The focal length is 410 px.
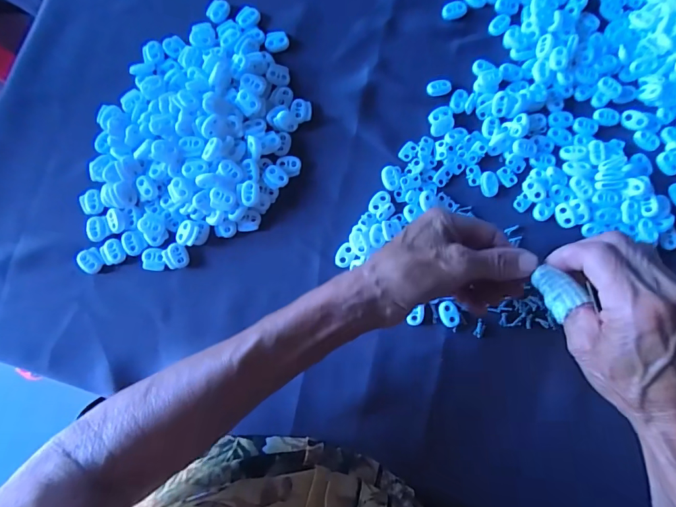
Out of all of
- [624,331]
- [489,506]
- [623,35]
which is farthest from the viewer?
[623,35]

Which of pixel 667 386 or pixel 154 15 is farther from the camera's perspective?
pixel 154 15

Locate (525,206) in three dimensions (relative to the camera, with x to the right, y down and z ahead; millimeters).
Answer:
(165, -42, 363)

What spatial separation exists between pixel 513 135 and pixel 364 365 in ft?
0.783

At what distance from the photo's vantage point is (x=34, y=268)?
35.7cm

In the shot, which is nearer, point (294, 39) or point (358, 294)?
point (358, 294)

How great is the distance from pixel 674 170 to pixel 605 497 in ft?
0.921

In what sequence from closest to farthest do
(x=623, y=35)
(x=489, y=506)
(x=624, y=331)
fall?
(x=624, y=331), (x=489, y=506), (x=623, y=35)

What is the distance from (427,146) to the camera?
0.370m

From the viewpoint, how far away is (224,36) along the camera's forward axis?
37.5cm

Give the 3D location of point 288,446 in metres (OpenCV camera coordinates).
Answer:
(-0.040, 0.154, 0.328)

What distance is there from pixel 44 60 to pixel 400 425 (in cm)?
45.5

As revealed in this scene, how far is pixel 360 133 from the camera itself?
0.373m

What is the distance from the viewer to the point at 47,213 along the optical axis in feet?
1.213

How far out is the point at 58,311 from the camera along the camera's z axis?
1.164ft

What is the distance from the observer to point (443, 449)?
339mm

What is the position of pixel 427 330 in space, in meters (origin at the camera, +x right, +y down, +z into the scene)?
(0.077, 0.066, 0.352)

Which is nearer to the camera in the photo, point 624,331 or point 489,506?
point 624,331

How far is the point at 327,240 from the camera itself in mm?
364

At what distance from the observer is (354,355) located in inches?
13.83

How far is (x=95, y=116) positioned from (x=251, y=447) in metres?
0.319

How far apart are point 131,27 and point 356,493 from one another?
438 mm

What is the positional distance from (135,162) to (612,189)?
0.413m
